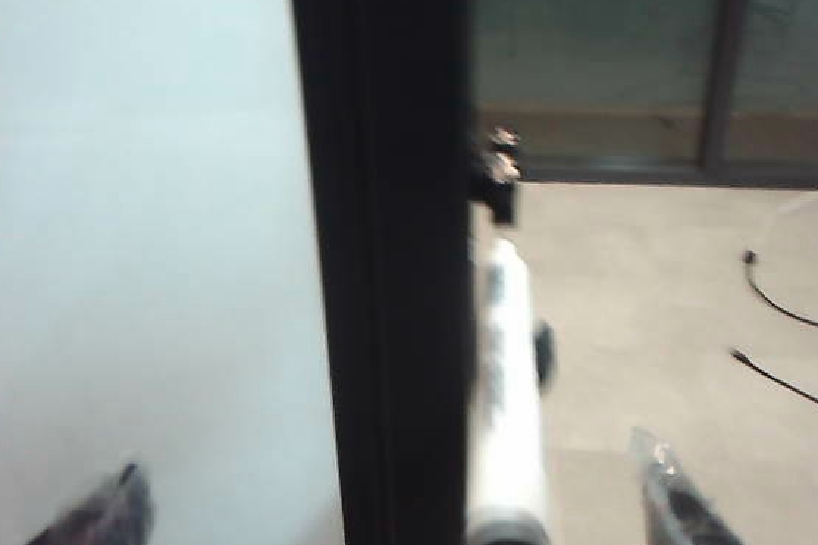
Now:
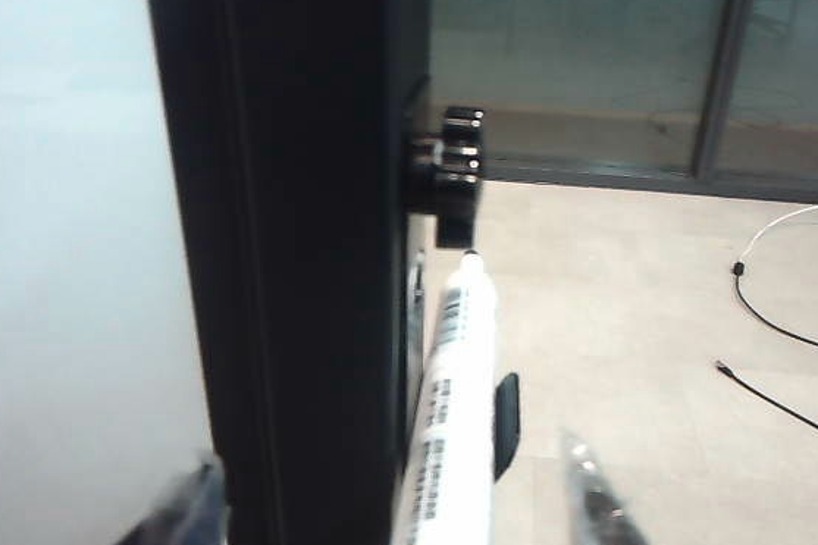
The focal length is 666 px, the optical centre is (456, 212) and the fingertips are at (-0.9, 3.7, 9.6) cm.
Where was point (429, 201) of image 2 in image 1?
[484, 189]
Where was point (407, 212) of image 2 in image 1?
[469, 200]
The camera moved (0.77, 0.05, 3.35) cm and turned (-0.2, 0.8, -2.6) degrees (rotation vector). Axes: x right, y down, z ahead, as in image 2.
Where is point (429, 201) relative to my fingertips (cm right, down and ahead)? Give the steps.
Match in image 1: (484, 189)
Lens distortion: small
With the camera's turn undone = (484, 189) rotated by (0.2, -0.8, 2.6) degrees = (476, 188)
Shift in x = 476 − 429 = 47 px
Pixels from centre = 476 − 456 = 20 px
Depth = (focal length × move right − pixels from centre × move ahead) / shift = (666 × 0.77 − 20 × 3.35) / 47 = (512.82 − 67) / 47 = 445.82 / 47 = 9.5 cm
Right of the camera = (x − centre x) × depth / focal length = (429 − 456) × 9.5 / 666 = -0.4 cm
Down from the camera = (y − centre y) × depth / focal length = (201 − 212) × 9.5 / 666 = -0.2 cm
Offset = (right, down, depth) − fingertips = (-0.4, -0.2, 9.5) − (-0.9, 3.7, 9.6) = (0.5, -3.9, -0.1) cm
Between the fingers? no
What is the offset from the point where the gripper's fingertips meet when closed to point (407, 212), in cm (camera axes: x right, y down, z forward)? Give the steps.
Match in image 1: (469, 200)
Lens distortion: small
With the camera's turn undone = (469, 200) rotated by (0.2, -0.8, 2.6) degrees = (460, 198)
Shift in x = 460 − 407 = 53 px
Pixels from centre = 460 − 456 = 4 px
Depth = (focal length × move right − pixels from centre × move ahead) / shift = (666 × 0.77 − 4 × 3.35) / 53 = (512.82 − 13.4) / 53 = 499.42 / 53 = 9.4 cm
Right of the camera = (x − centre x) × depth / focal length = (407 − 456) × 9.4 / 666 = -0.7 cm
Down from the camera = (y − centre y) × depth / focal length = (212 − 212) × 9.4 / 666 = 0.0 cm
Offset = (right, down, depth) − fingertips = (-0.7, 0.0, 9.4) − (-0.9, 3.7, 9.6) = (0.2, -3.7, -0.2) cm
Between the fingers? no
